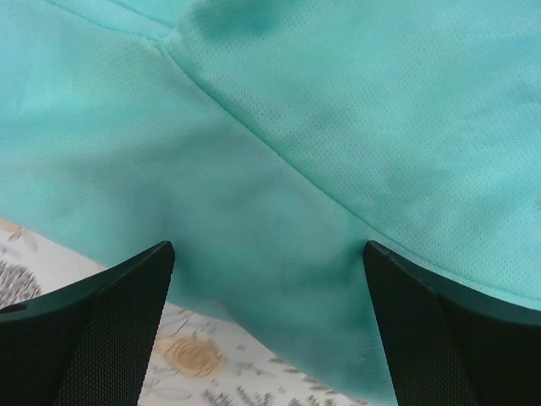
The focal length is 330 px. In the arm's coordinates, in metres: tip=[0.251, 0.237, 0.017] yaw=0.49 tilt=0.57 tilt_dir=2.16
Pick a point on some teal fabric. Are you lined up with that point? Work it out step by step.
Teal fabric: at (269, 135)
Going straight down, the gripper lands at: (268, 247)
Error right in the picture ≈ 0.000 m
Error up in the picture ≈ 0.050 m
Picture right, in the arm's axes = (cos(yaw), sin(yaw)) = (cos(0.49), sin(0.49)) = (0.882, 0.471)
Picture up, in the arm's axes = (-sin(yaw), cos(yaw)) = (-0.471, 0.882)
Move = error right × picture right + error up × picture up = 0.000 × (0.882, 0.471) + 0.050 × (-0.471, 0.882) = (-0.024, 0.044) m
Target = tip + move = (0.251, 0.237) + (-0.024, 0.044) = (0.227, 0.281) m
Distance to move = √((-0.024)² + 0.044²) = 0.050 m
Lined up (within 0.02 m)? 0.050 ≥ 0.02, so no
